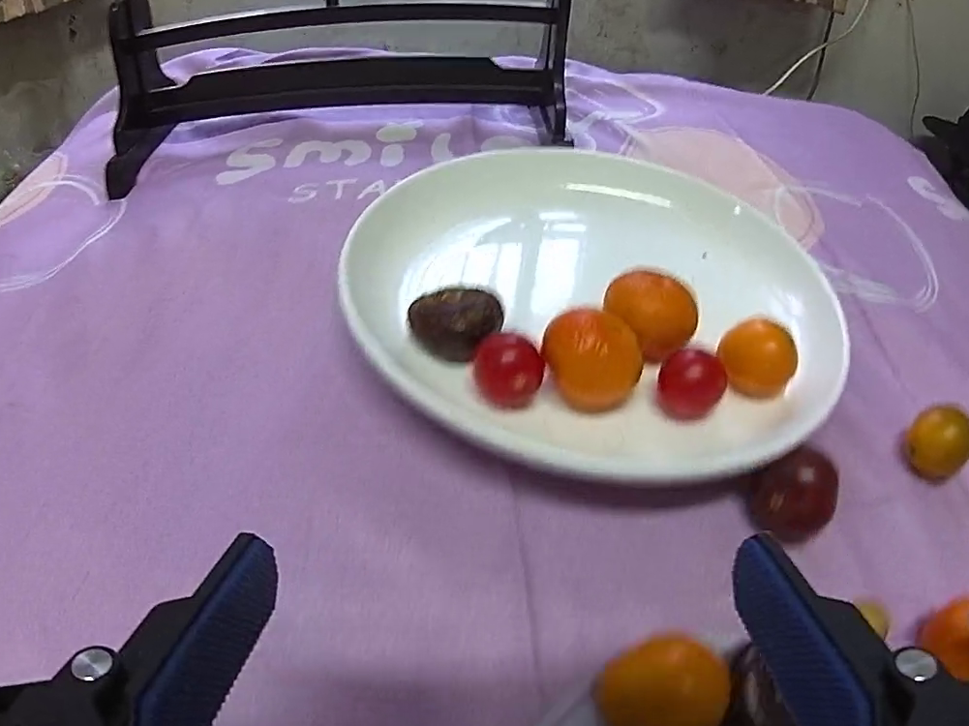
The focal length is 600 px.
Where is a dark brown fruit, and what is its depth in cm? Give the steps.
Location: (457, 320)
Edge pixels: (424, 349), (482, 288)
Apparent size = √((482 - 424)² + (349 - 288)²) = 84 px
True size ≈ 3.8 cm
Distance = focal length × true size / apparent size = 600 × 3.8 / 84 = 27.1 cm
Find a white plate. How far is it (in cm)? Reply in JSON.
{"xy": [705, 208], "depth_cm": 35.3}
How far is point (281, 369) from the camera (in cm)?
26.3
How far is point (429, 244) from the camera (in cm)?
32.4
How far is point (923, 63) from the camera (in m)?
0.933
